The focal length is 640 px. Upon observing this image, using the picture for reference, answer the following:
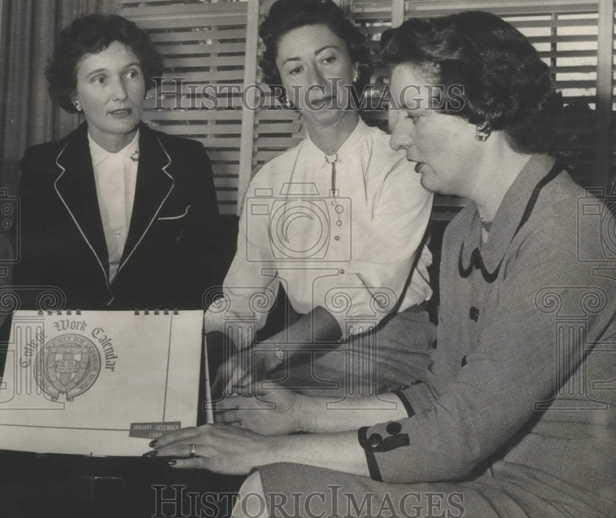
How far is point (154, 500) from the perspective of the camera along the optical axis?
3.74 feet

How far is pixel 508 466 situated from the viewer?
100 cm

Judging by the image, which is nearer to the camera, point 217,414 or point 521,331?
point 521,331

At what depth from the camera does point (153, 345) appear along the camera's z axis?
3.95 feet

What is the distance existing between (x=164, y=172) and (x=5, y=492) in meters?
0.69

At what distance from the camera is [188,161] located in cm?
133

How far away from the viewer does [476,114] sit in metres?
1.07

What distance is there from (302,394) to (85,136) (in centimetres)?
69

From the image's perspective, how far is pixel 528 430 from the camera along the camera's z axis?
0.99 m

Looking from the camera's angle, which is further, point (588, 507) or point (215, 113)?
point (215, 113)

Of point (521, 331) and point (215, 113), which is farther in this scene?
point (215, 113)

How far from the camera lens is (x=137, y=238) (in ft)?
4.27

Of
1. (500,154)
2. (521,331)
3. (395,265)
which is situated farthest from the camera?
(395,265)

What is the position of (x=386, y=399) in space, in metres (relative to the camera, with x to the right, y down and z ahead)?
(0.14, 0.25, 1.16)

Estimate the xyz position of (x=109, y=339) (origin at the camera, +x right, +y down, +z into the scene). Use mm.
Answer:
(-381, 154, 1226)

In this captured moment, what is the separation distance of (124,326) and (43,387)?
20 centimetres

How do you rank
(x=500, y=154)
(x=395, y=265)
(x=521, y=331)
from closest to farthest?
(x=521, y=331) < (x=500, y=154) < (x=395, y=265)

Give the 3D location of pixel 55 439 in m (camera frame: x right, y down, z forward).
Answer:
(-0.47, 0.34, 1.19)

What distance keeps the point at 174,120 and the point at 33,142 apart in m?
0.30

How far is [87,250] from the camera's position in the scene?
1.30 m

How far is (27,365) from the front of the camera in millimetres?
1266

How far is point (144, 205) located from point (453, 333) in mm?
664

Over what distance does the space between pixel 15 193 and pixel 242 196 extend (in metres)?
0.48
